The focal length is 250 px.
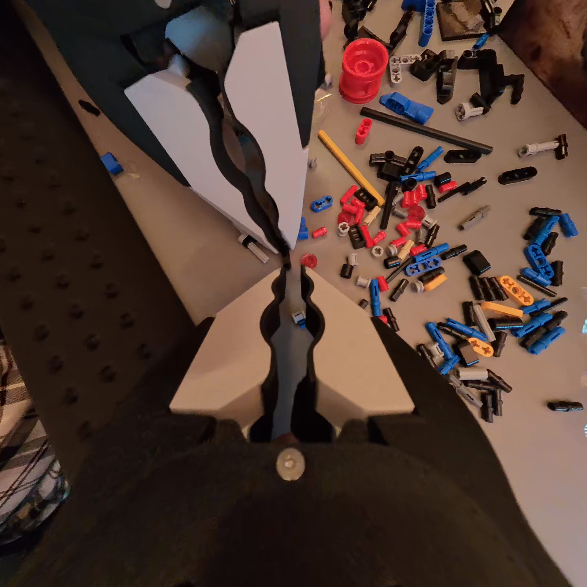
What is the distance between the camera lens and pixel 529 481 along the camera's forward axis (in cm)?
14.3

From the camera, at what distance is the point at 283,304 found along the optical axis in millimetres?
166

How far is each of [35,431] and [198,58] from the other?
28.8cm

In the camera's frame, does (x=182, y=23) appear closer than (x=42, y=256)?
Yes

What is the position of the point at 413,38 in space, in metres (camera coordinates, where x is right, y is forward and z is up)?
(0.093, 0.191, 0.199)

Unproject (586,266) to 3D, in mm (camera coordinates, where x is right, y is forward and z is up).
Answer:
(190, 160, 18)

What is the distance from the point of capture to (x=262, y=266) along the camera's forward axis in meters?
0.170

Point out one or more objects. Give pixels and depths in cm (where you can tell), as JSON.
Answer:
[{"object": "long black axle", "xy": [425, 130], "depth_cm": 17.5}, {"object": "red round stud", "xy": [308, 260]}, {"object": "black pin", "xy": [286, 264]}, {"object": "red wheel hub", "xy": [362, 71], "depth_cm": 17.7}, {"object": "yellow axle", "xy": [349, 166], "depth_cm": 17.3}]

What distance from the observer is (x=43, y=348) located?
0.147 meters

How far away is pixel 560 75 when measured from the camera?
17.0 centimetres

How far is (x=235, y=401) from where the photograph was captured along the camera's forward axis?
0.213 feet

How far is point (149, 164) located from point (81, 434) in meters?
0.183

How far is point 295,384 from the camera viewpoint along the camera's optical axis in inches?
6.20

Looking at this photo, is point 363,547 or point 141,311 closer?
point 363,547

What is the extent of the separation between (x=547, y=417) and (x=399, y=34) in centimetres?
26.4

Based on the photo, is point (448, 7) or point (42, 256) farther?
point (448, 7)

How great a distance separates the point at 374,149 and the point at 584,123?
0.477 feet

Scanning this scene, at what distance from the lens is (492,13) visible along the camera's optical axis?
0.182 meters
